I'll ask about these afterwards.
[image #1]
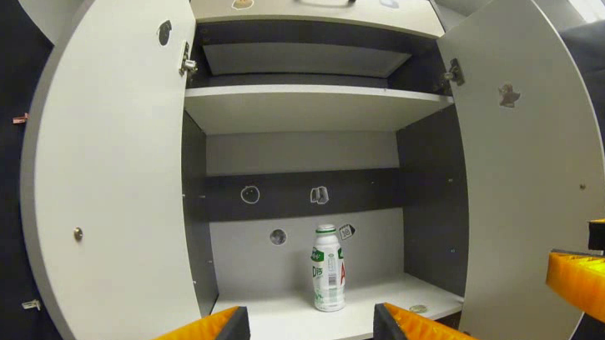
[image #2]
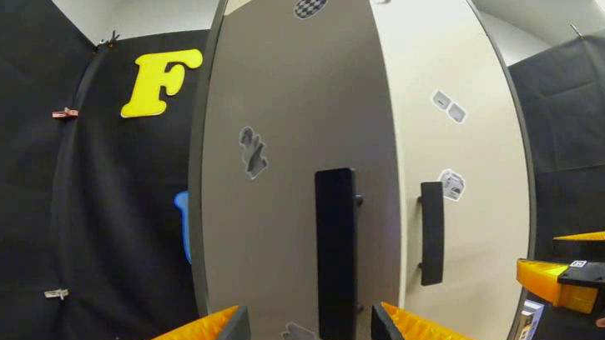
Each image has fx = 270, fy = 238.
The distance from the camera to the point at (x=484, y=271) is 280 mm.
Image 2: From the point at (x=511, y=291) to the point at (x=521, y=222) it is 125 mm.
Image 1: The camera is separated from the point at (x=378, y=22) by 424 mm.
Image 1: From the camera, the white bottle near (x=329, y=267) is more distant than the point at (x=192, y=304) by 181 mm.
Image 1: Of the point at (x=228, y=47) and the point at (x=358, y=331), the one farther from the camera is the point at (x=228, y=47).
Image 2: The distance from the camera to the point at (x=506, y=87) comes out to 357 mm.
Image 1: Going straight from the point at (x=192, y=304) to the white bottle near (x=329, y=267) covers 270 mm.
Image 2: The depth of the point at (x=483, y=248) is 286 mm.
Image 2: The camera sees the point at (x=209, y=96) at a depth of 353 mm.
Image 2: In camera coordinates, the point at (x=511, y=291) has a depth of 277 mm.
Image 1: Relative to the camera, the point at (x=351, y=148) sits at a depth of 672 mm.
